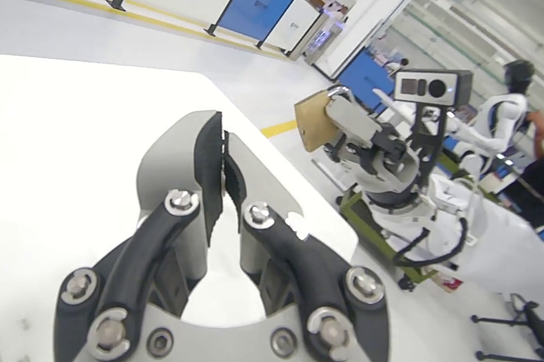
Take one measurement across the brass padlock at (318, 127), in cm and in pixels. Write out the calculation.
Real span ≈ 4.7 cm
Endpoints: (308, 96), (325, 145)
Span in pixels = √((325 - 308)² + (145 - 96)²) = 52 px
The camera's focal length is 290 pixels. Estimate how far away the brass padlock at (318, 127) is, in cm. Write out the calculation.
Depth = focal length · real span / span in pixels = 290 · 4.7 / 52 = 26.2 cm
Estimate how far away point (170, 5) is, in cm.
297.6
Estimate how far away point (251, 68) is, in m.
3.538
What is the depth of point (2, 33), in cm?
138.8
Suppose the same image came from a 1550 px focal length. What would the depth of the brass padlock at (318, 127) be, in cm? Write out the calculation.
Depth = focal length · real span / span in pixels = 1550 · 4.7 / 52 = 140.1 cm
